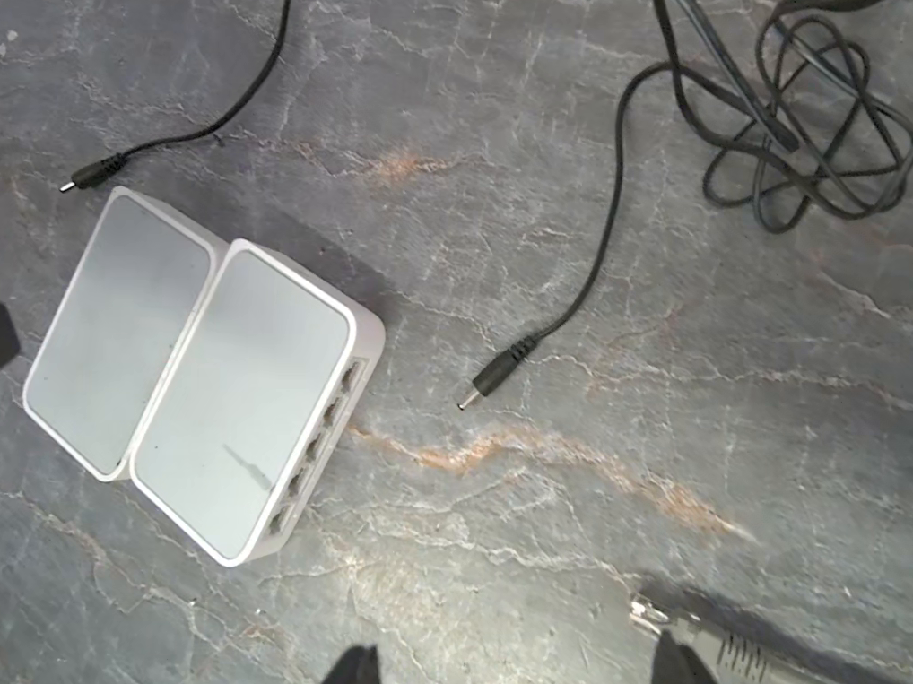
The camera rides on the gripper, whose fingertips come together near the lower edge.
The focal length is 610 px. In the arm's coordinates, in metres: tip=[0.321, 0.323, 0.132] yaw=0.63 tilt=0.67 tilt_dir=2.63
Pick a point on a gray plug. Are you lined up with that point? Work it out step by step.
Gray plug: pixel (647, 612)
Going straight down, the gripper lands at: (616, 538)
Gap right in the image: about 0.010 m
Gap up in the image: about -0.021 m
Image right, in the arm's axes = (cos(yaw), sin(yaw)) = (cos(0.63), sin(0.63)) = (0.808, 0.589)
Image up, in the arm's axes = (-sin(yaw), cos(yaw)) = (-0.589, 0.808)
Move = gap right * image right + gap up * image up = 0.010 * (0.808, 0.589) + (-0.021) * (-0.589, 0.808) = (0.020, -0.011) m
Goal = tip + move = (0.321, 0.323) + (0.020, -0.011) = (0.341, 0.312) m
Length of the move = sqrt(0.020^2 + (-0.011)^2) = 0.023 m
Lined up (within 0.02 m)? 0.023 >= 0.02, so no
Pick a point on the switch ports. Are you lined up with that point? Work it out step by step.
Switch ports: pixel (321, 424)
Going straight down, the gripper lands at: (616, 538)
Gap right in the image: about -0.112 m
Gap up in the image: about 0.036 m
Image right, in the arm's axes = (cos(yaw), sin(yaw)) = (cos(0.63), sin(0.63)) = (0.808, 0.589)
Image up, in the arm's axes = (-sin(yaw), cos(yaw)) = (-0.589, 0.808)
Move = gap right * image right + gap up * image up = -0.112 * (0.808, 0.589) + 0.036 * (-0.589, 0.808) = (-0.112, -0.037) m
Goal = tip + move = (0.321, 0.323) + (-0.112, -0.037) = (0.209, 0.286) m
Length of the move = sqrt((-0.112)^2 + (-0.037)^2) = 0.118 m
Lined up (within 0.02 m)? 0.118 >= 0.02, so no
